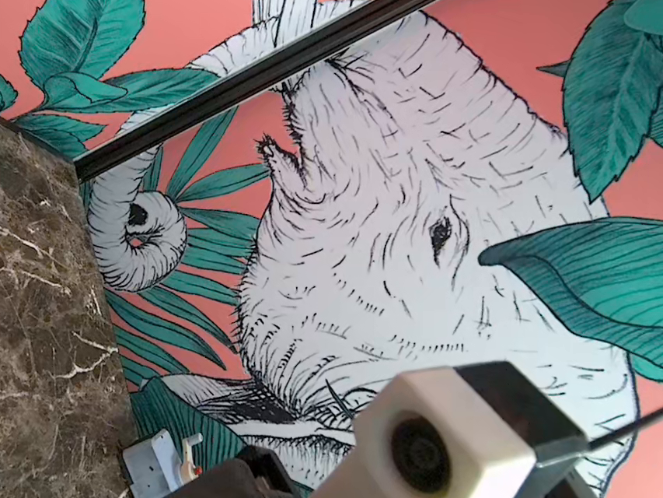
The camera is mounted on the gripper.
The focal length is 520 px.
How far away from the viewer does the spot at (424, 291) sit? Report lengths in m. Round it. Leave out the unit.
0.78
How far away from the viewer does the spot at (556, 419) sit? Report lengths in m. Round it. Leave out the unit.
0.16
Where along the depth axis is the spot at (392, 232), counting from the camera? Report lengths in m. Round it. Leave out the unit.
0.80
